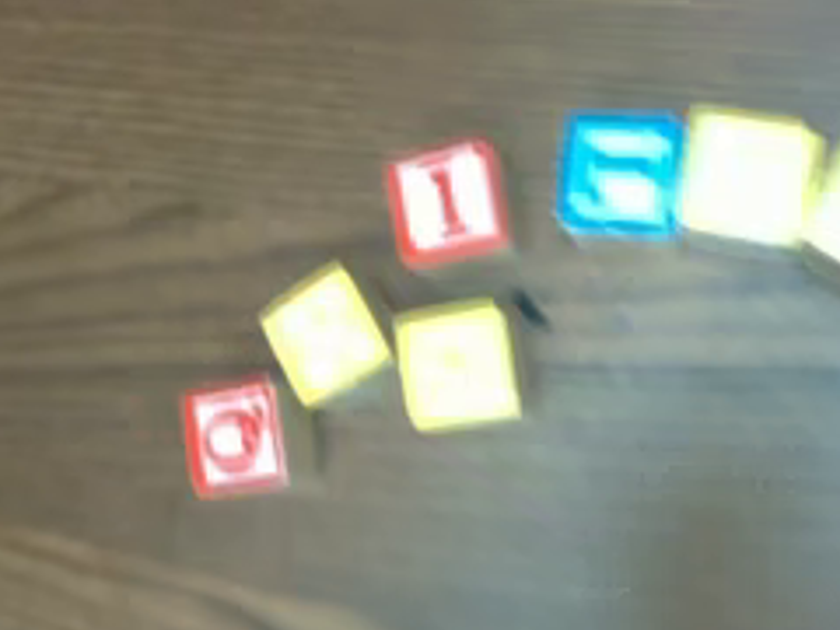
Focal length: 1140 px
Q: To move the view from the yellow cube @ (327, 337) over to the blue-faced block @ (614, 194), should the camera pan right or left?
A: Right
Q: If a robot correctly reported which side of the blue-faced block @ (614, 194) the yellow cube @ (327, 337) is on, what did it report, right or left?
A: Left
